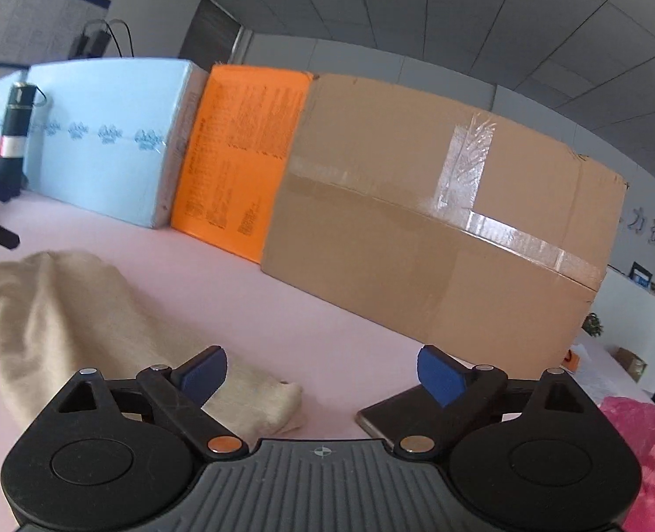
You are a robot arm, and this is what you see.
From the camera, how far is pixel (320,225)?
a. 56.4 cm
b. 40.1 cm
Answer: b
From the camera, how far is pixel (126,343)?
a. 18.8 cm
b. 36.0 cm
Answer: a
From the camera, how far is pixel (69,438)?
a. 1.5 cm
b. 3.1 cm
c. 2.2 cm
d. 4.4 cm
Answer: d
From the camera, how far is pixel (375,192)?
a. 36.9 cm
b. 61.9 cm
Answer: a
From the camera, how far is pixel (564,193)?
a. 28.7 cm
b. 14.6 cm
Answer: a
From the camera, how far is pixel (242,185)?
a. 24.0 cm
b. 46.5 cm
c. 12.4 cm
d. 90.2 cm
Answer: b
